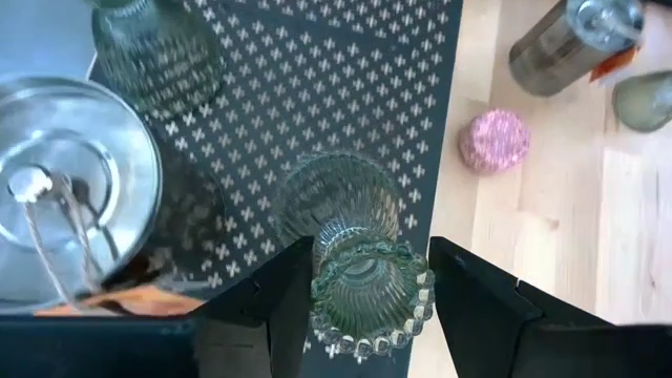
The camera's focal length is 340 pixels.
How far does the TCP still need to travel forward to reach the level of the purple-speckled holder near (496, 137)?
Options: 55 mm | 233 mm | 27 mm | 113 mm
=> 233 mm
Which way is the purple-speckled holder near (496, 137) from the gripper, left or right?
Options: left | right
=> right
